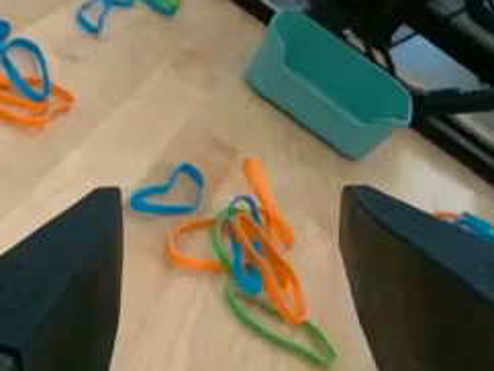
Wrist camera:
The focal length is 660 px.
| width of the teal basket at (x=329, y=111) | 13.8 centimetres |
